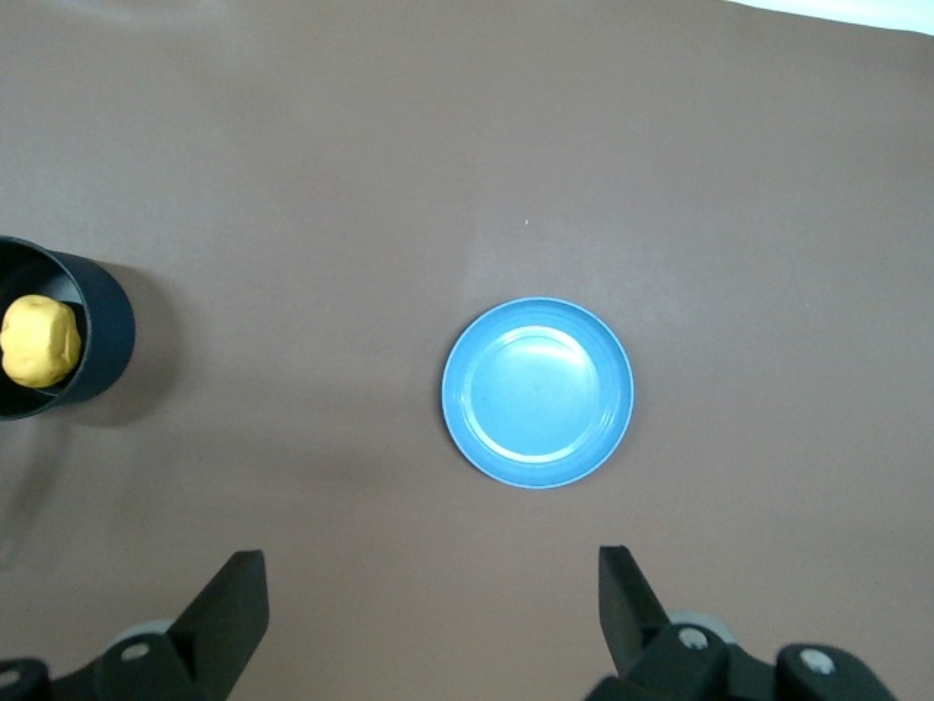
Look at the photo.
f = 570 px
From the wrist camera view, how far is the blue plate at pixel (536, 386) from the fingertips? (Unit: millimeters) 442 mm.
